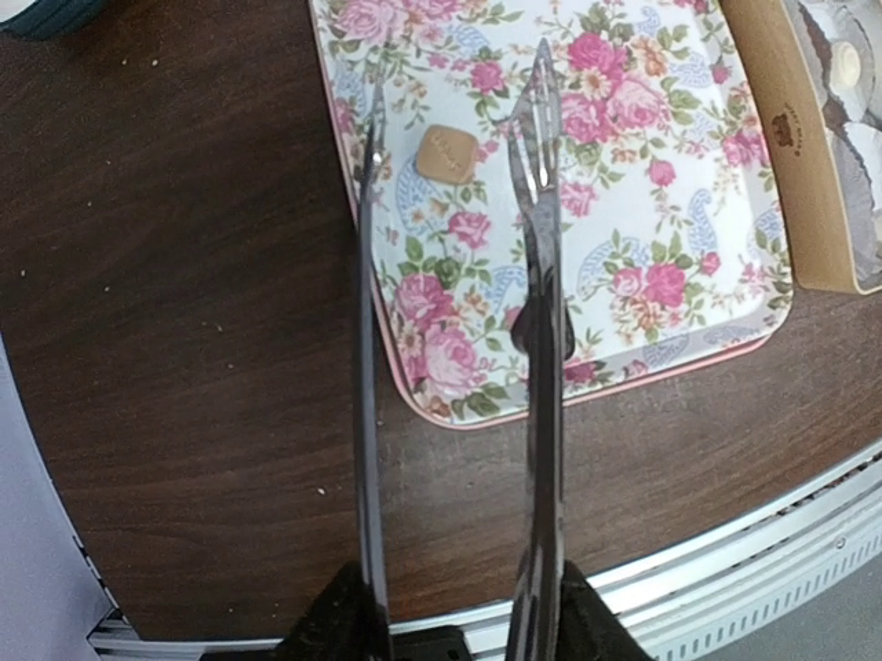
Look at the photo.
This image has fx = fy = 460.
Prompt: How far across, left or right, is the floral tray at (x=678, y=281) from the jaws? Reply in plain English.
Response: Roughly 11.3 centimetres right.

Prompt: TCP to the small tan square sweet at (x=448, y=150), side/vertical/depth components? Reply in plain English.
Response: Go 0.5 centimetres left, 8.4 centimetres up and 15.9 centimetres forward.

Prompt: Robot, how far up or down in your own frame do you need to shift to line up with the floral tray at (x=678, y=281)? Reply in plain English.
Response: I'd say 2.6 centimetres up.

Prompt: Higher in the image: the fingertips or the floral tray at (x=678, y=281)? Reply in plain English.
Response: In the image, the floral tray at (x=678, y=281) appears higher than the fingertips.

